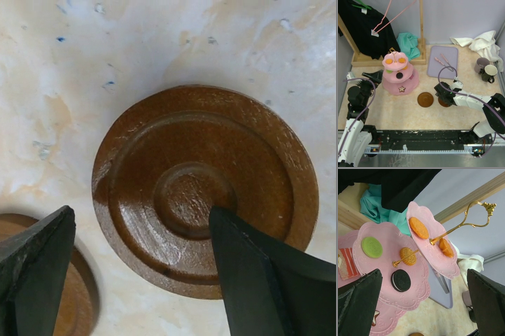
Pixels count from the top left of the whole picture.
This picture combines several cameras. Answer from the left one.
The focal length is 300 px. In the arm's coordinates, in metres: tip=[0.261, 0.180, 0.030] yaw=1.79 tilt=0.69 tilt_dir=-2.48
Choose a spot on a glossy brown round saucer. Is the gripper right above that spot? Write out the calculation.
Glossy brown round saucer: at (205, 189)
Spot straight below the gripper: (148, 207)
Gap right in the image ≈ 0.028 m
Gap up in the image ≈ 0.012 m
Image right, in the arm's axes = (cos(yaw), sin(yaw)) = (cos(1.79), sin(1.79)) = (-0.217, 0.976)
Image up, in the arm's axes = (-sin(yaw), cos(yaw)) = (-0.976, -0.217)
Move = gap right · image right + gap up · image up = 0.028 · (-0.217, 0.976) + 0.012 · (-0.976, -0.217) = (-0.018, 0.025) m
Target = tip + move = (0.261, 0.180) + (-0.018, 0.025) = (0.243, 0.205) m
Length of the move = √((-0.018)² + 0.025²) = 0.031 m
Lined up (within 0.02 m)? 0.031 ≥ 0.02, so no
